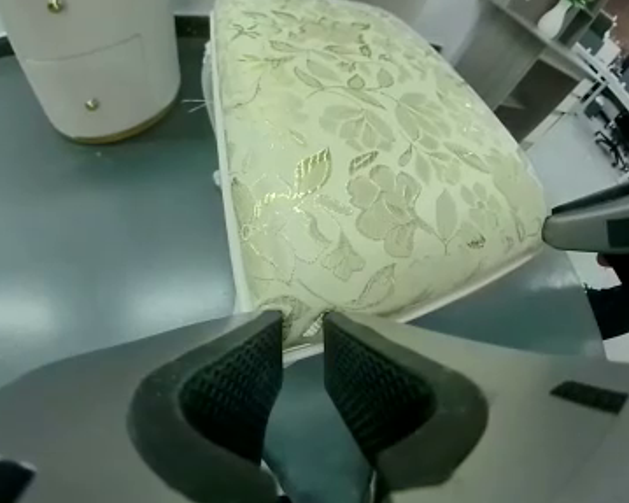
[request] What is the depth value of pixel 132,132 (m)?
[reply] Approximately 0.515m.
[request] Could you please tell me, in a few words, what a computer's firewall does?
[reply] Filters network traffic
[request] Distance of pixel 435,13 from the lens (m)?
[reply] Approximately 0.821m.
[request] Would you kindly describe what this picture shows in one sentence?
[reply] A gripper with two black fingers is at the corner of a pale, floral-patterned cushion-like item on a dark table, with a rounded white piece with drawers and brass-coloured knobs behind it.
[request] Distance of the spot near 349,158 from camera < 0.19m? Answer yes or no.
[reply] Yes.
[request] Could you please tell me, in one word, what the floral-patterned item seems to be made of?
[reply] Fabric
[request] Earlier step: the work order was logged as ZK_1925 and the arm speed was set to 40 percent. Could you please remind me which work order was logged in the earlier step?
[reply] The work order logged was ZK_1925.
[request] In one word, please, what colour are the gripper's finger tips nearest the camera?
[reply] Black
